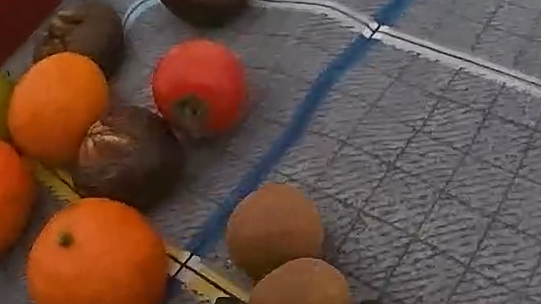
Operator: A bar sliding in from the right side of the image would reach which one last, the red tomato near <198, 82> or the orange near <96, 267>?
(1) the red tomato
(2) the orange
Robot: (2) the orange
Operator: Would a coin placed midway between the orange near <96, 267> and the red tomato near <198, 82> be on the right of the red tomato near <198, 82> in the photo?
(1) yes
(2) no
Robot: (2) no
